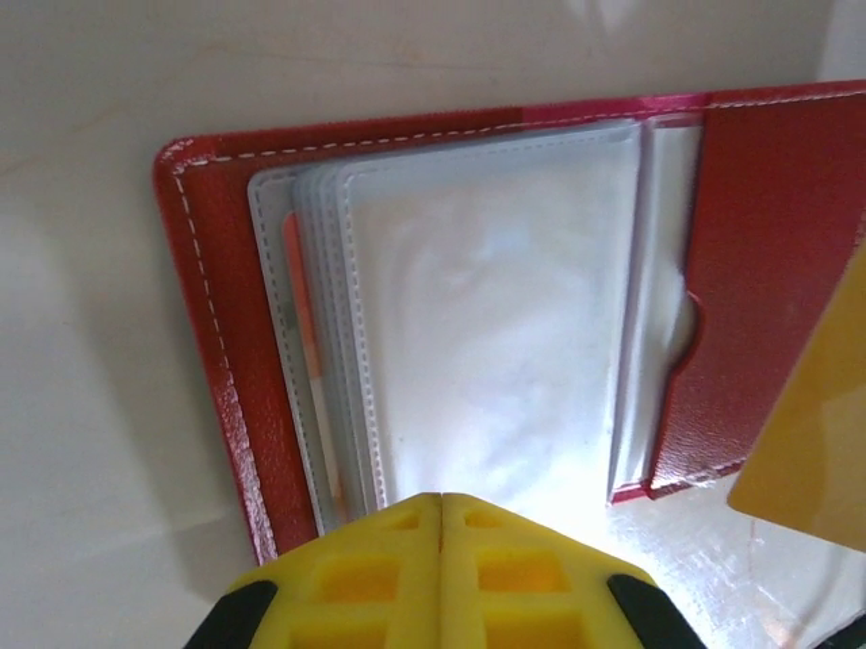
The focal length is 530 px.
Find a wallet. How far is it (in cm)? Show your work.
Position in the image: (725, 196)
Edges: (507, 107), (543, 493)
Apparent span = √((543 − 507)² + (493 − 107)²) = 388 px
Actual span ≈ 7.8 cm
Depth = focal length × actual span / apparent span = 530 × 7.8 / 388 = 10.7 cm
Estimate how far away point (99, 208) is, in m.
0.071
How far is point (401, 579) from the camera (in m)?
0.065
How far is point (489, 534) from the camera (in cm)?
7.4
